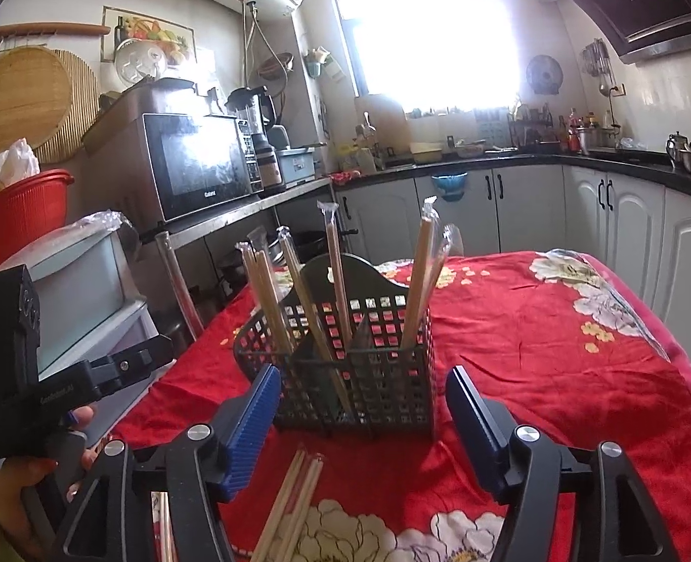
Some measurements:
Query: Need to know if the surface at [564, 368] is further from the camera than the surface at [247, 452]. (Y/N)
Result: Y
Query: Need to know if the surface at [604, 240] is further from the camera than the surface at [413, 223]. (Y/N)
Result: N
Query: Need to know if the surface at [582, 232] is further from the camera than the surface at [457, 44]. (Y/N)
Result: N
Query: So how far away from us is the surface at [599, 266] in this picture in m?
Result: 0.456 m
